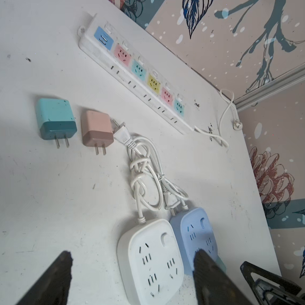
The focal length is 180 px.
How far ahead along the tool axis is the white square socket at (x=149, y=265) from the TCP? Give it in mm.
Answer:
95 mm
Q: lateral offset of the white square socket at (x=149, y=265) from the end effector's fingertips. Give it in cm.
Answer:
3 cm right
